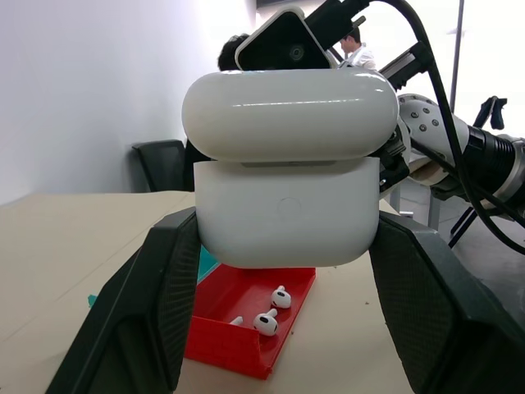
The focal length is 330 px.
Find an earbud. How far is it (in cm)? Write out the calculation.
Location: (265, 323)
Endpoints: (253, 322), (276, 322)
Size in pixels = 276 − 253 = 23 px
True size ≈ 1.9 cm
Distance from the camera = focal length × true size / size in pixels = 330 × 1.9 / 23 = 27.3 cm
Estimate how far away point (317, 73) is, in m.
0.078
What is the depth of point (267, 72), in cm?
8.0
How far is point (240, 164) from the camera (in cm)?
8.7
